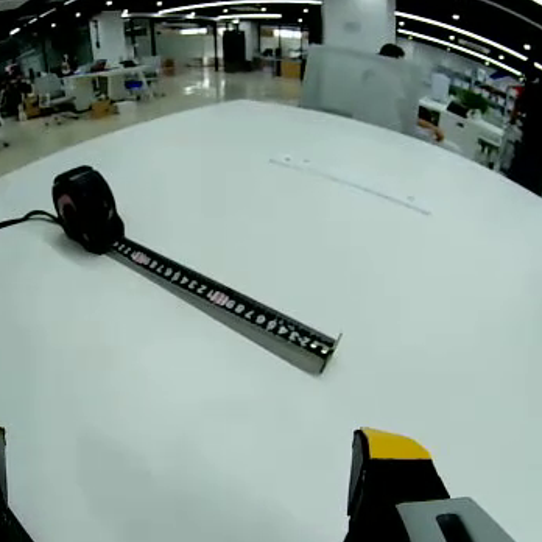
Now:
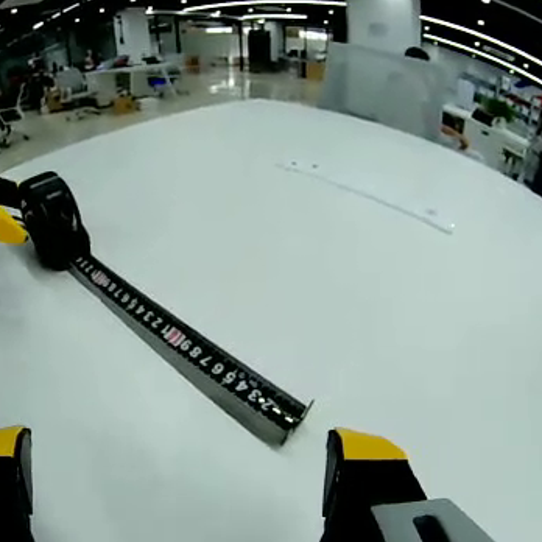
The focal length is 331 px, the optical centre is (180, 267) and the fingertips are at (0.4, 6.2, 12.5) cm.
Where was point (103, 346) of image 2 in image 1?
[156, 312]
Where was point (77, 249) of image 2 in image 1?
[113, 235]
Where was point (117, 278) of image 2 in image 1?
[157, 256]
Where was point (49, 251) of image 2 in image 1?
[86, 237]
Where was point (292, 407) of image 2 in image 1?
[324, 341]
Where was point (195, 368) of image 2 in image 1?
[243, 321]
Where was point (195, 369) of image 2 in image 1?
[243, 322]
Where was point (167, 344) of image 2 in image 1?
[214, 305]
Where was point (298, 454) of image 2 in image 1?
[333, 379]
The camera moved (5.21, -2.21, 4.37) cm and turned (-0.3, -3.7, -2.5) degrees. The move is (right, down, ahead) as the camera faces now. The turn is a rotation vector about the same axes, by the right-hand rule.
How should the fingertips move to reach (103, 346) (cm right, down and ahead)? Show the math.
Same point in image 1: (156, 312)
Lens distortion: small
With the camera's turn undone = (156, 312) rotated by (0.3, 3.7, 2.5) degrees = (176, 309)
Parallax in x = 176 - 103 = 73 px
Pixels from centre = 176 - 180 = -4 px
Depth = (focal length · move right - pixels from centre · move ahead) / parallax = (331 · 5.21 - (-4) · 4.37) / 73 = (1724.51 - (-17.48)) / 73 = 1741.99 / 73 = 23.9 cm
Right of the camera ≈ -5.8 cm
Down from the camera ≈ 5.9 cm
From the fingertips = (right, down, depth) - fingertips = (-5.8, 5.9, 23.9) - (0.4, 6.2, 12.5) = (-6.2, -0.3, 11.4) cm
Between the fingers? no
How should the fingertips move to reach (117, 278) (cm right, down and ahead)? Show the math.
Same point in image 1: (157, 256)
Lens distortion: small
With the camera's turn undone = (157, 256) rotated by (0.3, 3.7, 2.5) degrees = (179, 254)
Parallax in x = 179 - 117 = 62 px
Pixels from centre = 179 - 180 = -1 px
Depth = (focal length · move right - pixels from centre · move ahead) / parallax = (331 · 5.21 - (-1) · 4.37) / 62 = (1724.51 - (-4.37)) / 62 = 1728.88 / 62 = 27.9 cm
Right of the camera = (x - centre x) · depth / focal length = (117 - 180) · 27.9 / 331 = -5.3 cm
Down from the camera = (y - centre y) · depth / focal length = (278 - 267) · 27.9 / 331 = 0.9 cm
From the fingertips = (right, down, depth) - fingertips = (-5.3, 0.9, 27.9) - (0.4, 6.2, 12.5) = (-5.7, -5.3, 15.4) cm
Between the fingers? no
